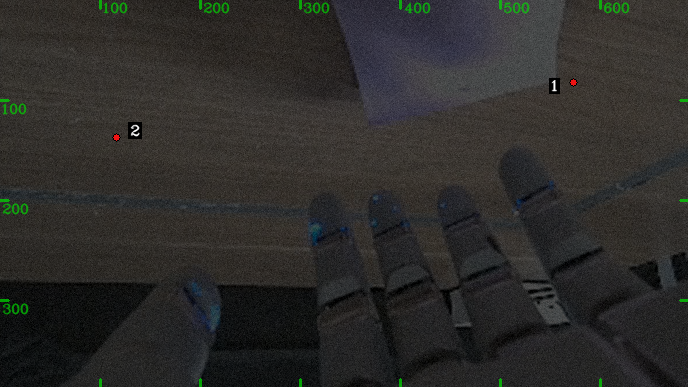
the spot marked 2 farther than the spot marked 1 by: 0.036 meters
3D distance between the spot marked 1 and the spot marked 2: 0.206 meters
